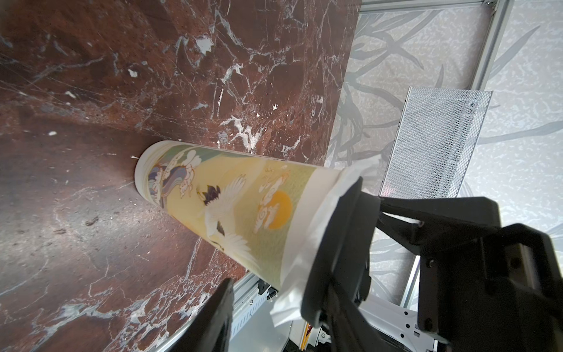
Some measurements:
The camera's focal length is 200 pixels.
Q: Depth to point [52, 322], please.
A: around 14.9 centimetres
Q: In this photo, does the milk tea cup @ [237, 198] lie less than 20 centimetres from the point the shot was taken from?
A: yep
Q: What's the camera's distance to point [392, 110]?
A: around 67.8 centimetres
Q: How far is the leak-proof paper @ [304, 262] from me, looking through this camera?
A: around 8.4 centimetres
